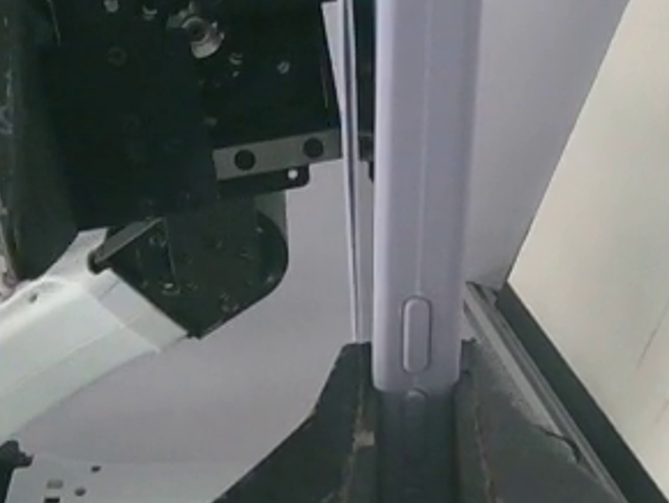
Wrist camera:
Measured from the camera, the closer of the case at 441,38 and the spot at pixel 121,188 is the case at 441,38.
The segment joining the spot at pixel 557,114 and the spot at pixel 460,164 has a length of 71 cm.
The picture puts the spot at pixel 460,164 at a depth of 10 cm.
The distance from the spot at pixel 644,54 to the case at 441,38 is 58 cm.
